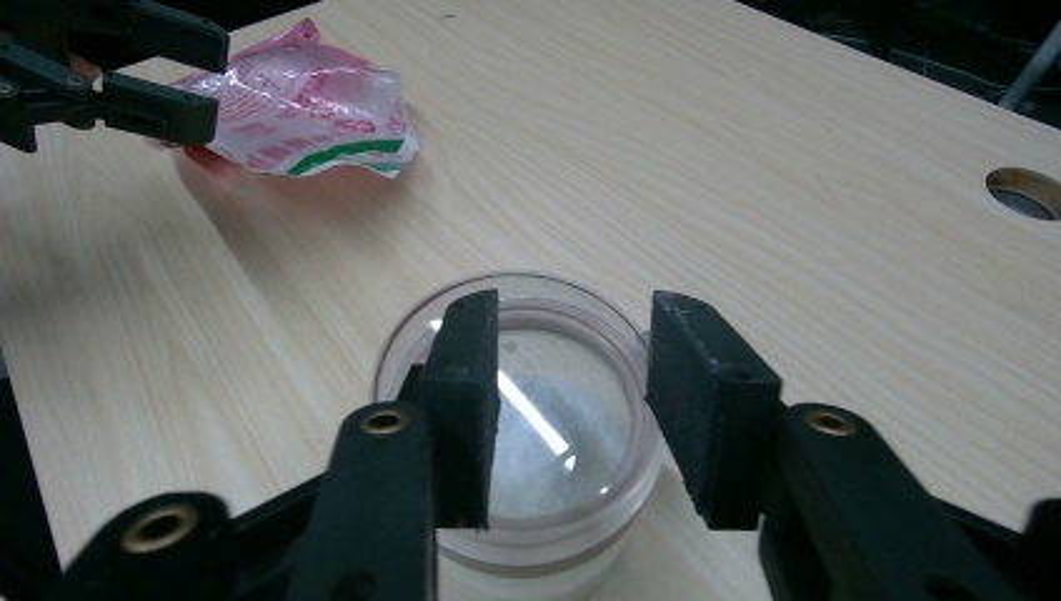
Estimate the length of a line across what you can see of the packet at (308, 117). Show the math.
Actual size ≈ 11.2 cm
Opposite edges: (228, 156), (397, 75)
Size in pixels = √((397 − 228)² + (156 − 75)²) = 187 px
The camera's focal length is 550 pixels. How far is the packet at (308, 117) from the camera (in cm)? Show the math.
Depth = focal length × actual size / size in pixels = 550 × 11.2 / 187 = 32.9 cm
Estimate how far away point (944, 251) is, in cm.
30.7
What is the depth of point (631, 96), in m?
0.408
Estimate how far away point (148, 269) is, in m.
0.308
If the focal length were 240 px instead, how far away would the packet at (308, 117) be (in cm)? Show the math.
Depth = focal length × actual size / size in pixels = 240 × 11.2 / 187 = 14.4 cm
